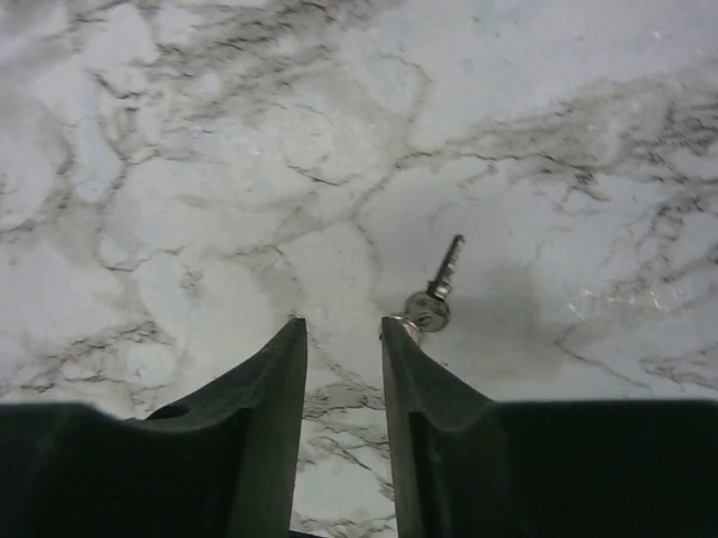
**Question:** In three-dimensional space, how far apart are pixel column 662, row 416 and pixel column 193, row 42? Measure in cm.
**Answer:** 22.4 centimetres

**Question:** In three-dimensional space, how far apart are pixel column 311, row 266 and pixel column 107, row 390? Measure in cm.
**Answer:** 15.9 centimetres

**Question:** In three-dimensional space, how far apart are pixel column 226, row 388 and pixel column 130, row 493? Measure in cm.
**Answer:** 5.0 centimetres

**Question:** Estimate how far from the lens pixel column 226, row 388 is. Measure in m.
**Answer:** 0.088 metres

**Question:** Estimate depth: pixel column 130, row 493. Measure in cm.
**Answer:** 3.9 centimetres

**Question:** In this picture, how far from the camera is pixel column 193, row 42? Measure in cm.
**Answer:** 19.8 centimetres

